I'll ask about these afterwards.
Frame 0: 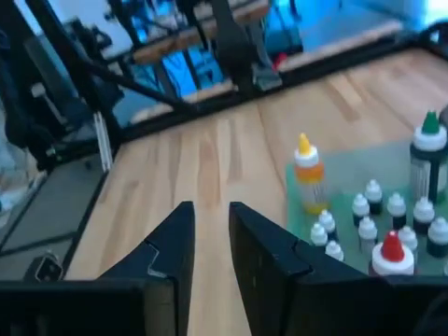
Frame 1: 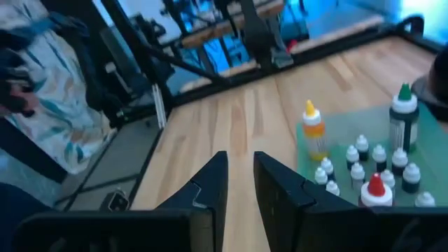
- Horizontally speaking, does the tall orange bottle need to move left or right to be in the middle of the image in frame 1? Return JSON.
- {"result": "left"}
